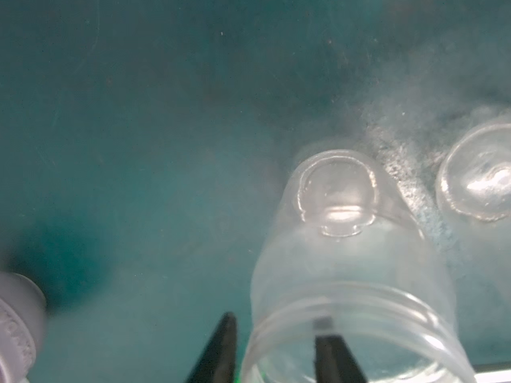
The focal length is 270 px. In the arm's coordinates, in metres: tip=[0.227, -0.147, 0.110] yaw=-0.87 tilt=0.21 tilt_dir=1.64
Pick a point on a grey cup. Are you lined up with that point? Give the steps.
Grey cup: at (17, 305)
Going straight down, the gripper lands at: (299, 203)
Offset right in the picture ≈ -0.237 m
Offset up in the picture ≈ -0.095 m
Picture right, in the arm's axes = (cos(yaw), sin(yaw)) = (cos(-0.87), sin(-0.87)) = (0.645, -0.764)
Picture up, in the arm's axes = (-sin(yaw), cos(yaw)) = (0.764, 0.645)
Move = offset right × picture right + offset up × picture up = -0.237 × (0.645, -0.764) + (-0.095) × (0.764, 0.645) = (-0.225, 0.120) m
Goal = tip + move = (0.227, -0.147) + (-0.225, 0.120) = (0.002, -0.027) m
Length of the move = √((-0.225)² + 0.120²) = 0.255 m
Lined up (within 0.02 m)? 0.255 ≥ 0.02, so no
